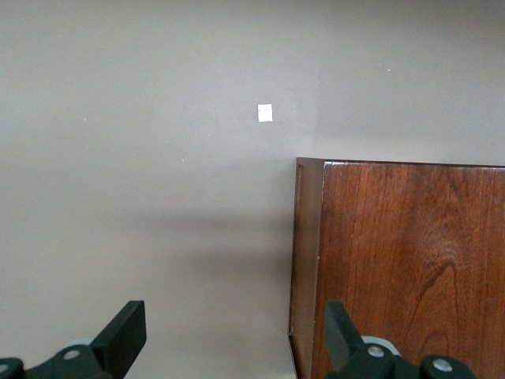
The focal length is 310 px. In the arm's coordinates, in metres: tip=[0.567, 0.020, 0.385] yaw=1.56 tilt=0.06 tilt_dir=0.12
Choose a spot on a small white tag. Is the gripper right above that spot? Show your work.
Small white tag: at (263, 108)
Going straight down, the gripper lands at: (247, 196)
Error right in the picture ~ 0.031 m
Error up in the picture ~ 0.152 m
Picture right, in the arm's axes = (cos(yaw), sin(yaw)) = (cos(1.56), sin(1.56)) = (0.011, 1.000)
Picture up, in the arm's axes = (-sin(yaw), cos(yaw)) = (-1.000, 0.011)
Move = error right * picture right + error up * picture up = 0.031 * (0.011, 1.000) + 0.152 * (-1.000, 0.011) = (-0.152, 0.033) m
New position = tip + move = (0.567, 0.020) + (-0.152, 0.033) = (0.415, 0.053) m
Length of the move = sqrt((-0.152)**2 + 0.033**2) = 0.156 m
Lined up (within 0.02 m)? 0.156 >= 0.02, so no
